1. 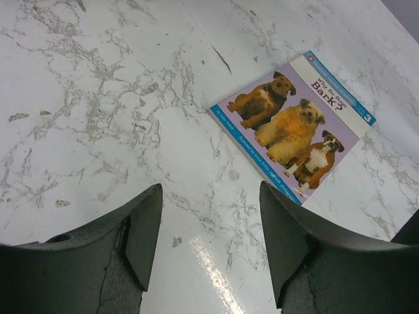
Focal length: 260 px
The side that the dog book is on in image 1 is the right.
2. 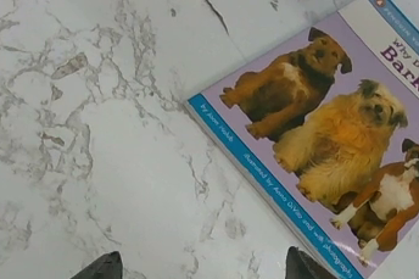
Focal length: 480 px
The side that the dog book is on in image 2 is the right.
